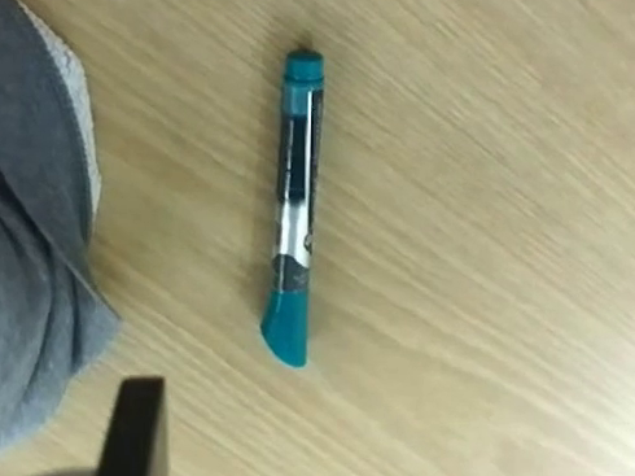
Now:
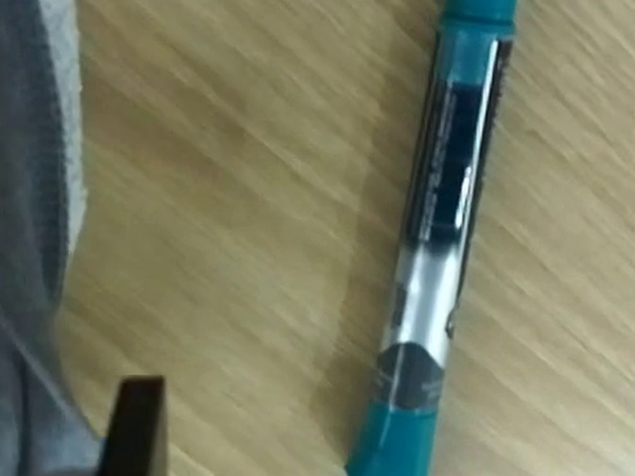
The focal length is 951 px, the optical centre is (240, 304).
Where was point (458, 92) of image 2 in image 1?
[294, 119]
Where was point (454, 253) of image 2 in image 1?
[304, 204]
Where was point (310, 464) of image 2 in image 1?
[242, 325]
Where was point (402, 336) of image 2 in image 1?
[281, 250]
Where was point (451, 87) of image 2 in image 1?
[291, 116]
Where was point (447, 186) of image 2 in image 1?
[295, 168]
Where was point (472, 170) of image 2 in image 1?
[308, 159]
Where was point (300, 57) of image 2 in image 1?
[212, 99]
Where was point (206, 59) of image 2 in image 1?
[161, 102]
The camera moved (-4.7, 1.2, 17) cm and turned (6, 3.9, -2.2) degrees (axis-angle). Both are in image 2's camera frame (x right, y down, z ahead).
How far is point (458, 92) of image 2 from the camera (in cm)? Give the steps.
In image 1: (294, 119)
Lens distortion: small
Without the rotation = (294, 119) rotated by (-6, -3.9, 2.2) degrees = (234, 222)
Disparity in x = 234 - 458 = -224 px
Pixels from centre = 234 - 240 = -6 px
Depth = (focal length × move right - pixels from centre × move ahead) / disparity = (951 × (-4.7) - (-6) × 17) / (-224) = (-4469.7 - (-102)) / (-224) = -4367.7 / (-224) = 19.5 cm
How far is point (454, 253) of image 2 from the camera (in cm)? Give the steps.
In image 1: (304, 204)
Lens distortion: small
Without the rotation = (304, 204) rotated by (-6, -3.9, 2.2) degrees = (241, 305)
Disparity in x = 241 - 454 = -213 px
Pixels from centre = 241 - 240 = 1 px
Depth = (focal length × move right - pixels from centre × move ahead) / disparity = (951 × (-4.7) - 1 × 17) / (-213) = (-4469.7 - 17) / (-213) = -4486.7 / (-213) = 21.1 cm
